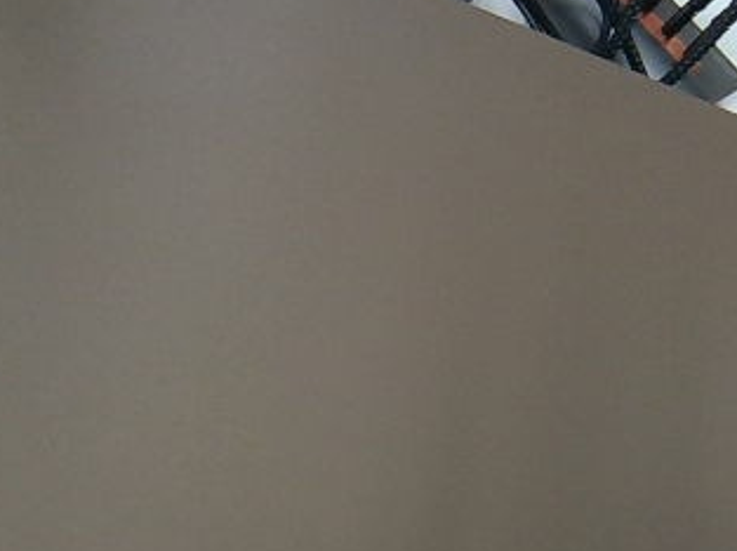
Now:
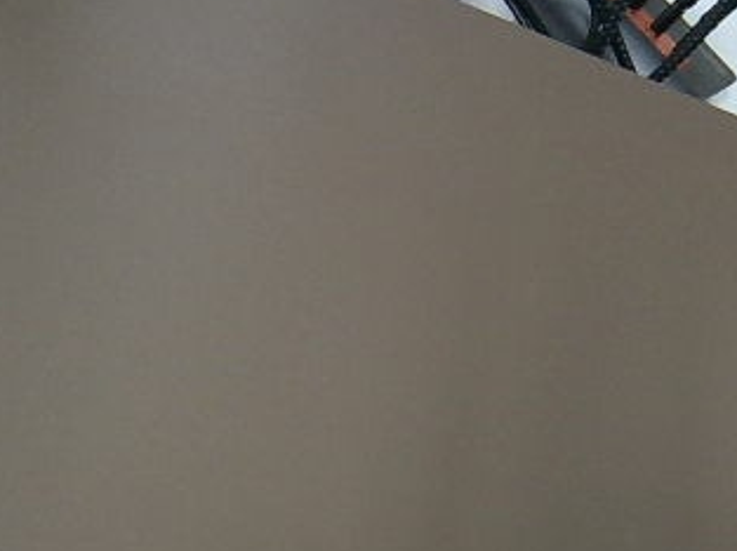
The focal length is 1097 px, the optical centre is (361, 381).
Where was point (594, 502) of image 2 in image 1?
[608, 506]
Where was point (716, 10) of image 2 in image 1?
[728, 13]
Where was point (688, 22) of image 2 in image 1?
[699, 25]
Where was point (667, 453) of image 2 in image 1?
[681, 457]
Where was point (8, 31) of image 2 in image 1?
[22, 35]
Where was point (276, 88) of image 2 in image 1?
[289, 92]
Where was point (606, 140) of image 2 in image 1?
[618, 143]
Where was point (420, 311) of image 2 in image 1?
[433, 315]
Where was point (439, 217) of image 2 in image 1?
[452, 221]
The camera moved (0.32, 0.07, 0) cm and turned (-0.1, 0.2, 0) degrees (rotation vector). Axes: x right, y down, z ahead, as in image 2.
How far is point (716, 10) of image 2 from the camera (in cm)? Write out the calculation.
Same point in image 1: (728, 13)
Lens distortion: small
With the camera's turn undone = (728, 13) rotated by (0.1, -0.2, 0) degrees = (724, 11)
Shift in x = 724 − 716 = 8 px, too small to triangulate
Depth by eye ≈ 43.4 cm
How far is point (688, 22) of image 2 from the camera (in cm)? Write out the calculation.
Same point in image 1: (699, 25)
Lens distortion: small
With the camera's turn undone = (699, 25) rotated by (0.1, -0.2, 0) degrees = (695, 23)
Shift in x = 695 − 688 = 7 px, too small to triangulate
Depth by eye ≈ 48.8 cm
